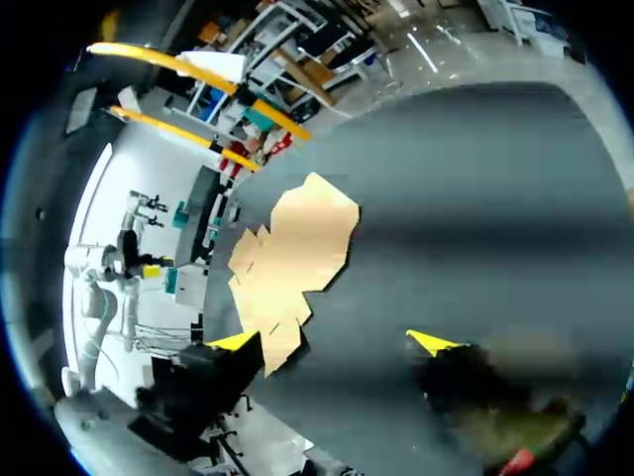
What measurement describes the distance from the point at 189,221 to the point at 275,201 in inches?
61.65

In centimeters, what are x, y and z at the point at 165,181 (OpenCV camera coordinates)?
(-252.0, -110.7, 226.8)

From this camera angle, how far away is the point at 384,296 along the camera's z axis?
26.6cm

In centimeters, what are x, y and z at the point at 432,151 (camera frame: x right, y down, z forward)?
(15.7, -16.1, 26.6)

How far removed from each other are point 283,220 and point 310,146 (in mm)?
216

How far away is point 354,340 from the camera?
0.277 meters

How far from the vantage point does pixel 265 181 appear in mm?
602

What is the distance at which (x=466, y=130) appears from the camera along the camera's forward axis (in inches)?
9.10

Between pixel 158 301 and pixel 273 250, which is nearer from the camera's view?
pixel 273 250

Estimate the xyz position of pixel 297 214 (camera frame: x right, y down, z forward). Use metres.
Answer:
(-0.071, -0.085, 0.432)

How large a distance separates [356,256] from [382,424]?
256 millimetres

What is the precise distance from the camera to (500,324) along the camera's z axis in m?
0.161

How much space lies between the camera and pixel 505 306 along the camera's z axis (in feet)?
0.533

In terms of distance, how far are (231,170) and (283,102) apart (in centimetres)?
150.8

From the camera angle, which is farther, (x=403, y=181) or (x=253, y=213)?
(x=253, y=213)

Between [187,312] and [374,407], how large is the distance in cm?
319.6

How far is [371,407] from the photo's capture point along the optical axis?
0.227 meters

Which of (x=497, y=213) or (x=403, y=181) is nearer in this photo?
(x=497, y=213)

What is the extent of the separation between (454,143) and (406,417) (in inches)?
15.51

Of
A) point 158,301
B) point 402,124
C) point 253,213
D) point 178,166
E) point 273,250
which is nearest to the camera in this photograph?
point 402,124

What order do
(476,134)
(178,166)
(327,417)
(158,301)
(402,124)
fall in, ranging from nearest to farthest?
1. (476,134)
2. (327,417)
3. (402,124)
4. (158,301)
5. (178,166)

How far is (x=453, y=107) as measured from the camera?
250mm

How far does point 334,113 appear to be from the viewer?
6.036 feet
